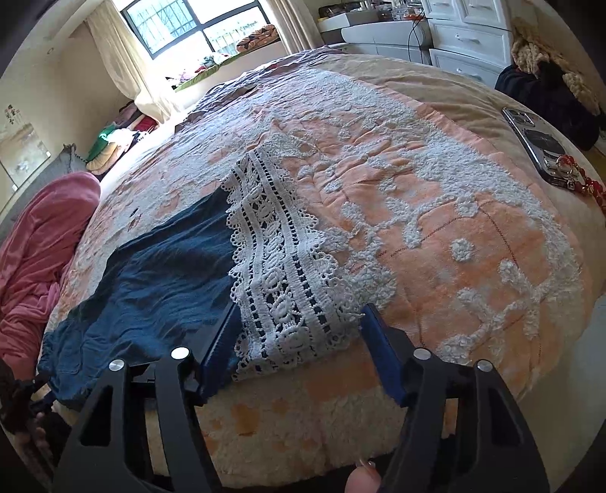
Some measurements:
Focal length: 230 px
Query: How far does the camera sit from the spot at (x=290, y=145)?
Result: 10.6 inches
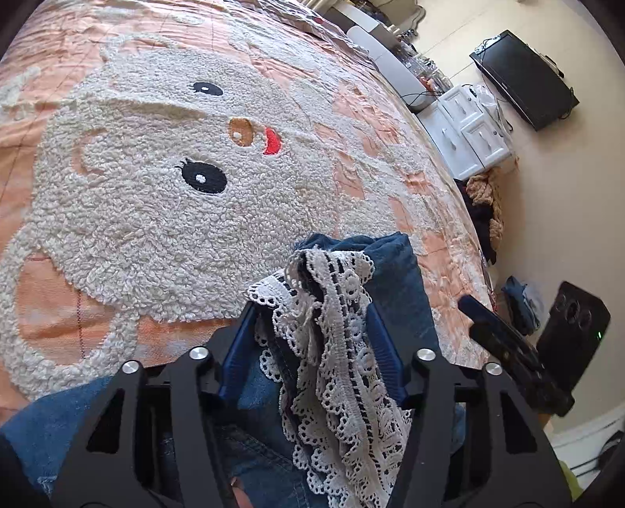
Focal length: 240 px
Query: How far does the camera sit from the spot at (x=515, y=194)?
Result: 43.7 inches
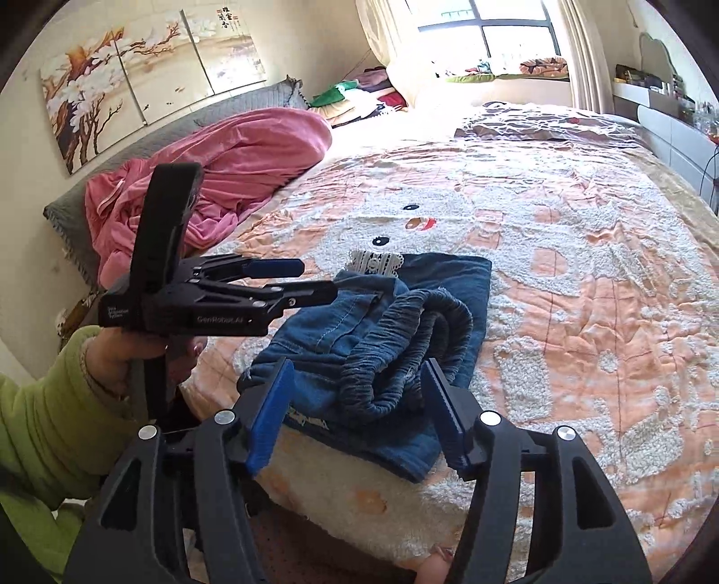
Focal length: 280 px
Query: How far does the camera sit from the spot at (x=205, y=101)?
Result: 56.8 inches
